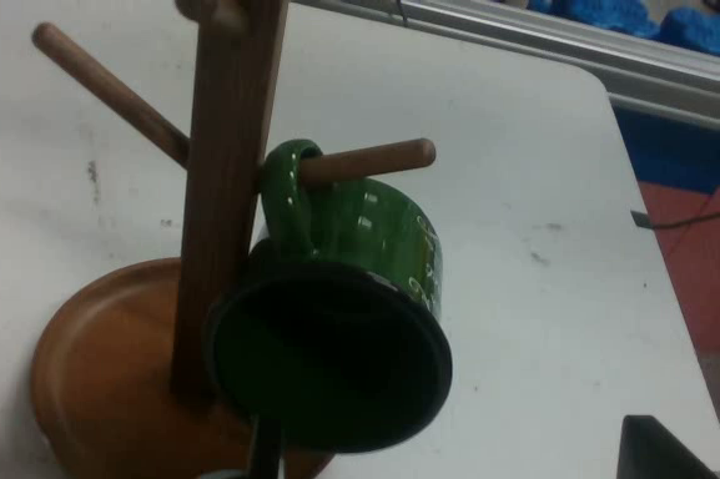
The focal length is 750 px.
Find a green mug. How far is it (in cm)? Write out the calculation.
Location: (333, 338)
Edges: (295, 444), (388, 186)
Size in pixels = sqrt((388 - 295)^2 + (444 - 186)^2) = 274 px
True size ≈ 10.8 cm
Depth = focal length * true size / size in pixels = 750 * 10.8 / 274 = 29.6 cm
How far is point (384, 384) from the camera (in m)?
0.297
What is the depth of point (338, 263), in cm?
24.9
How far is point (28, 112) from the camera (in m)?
0.496
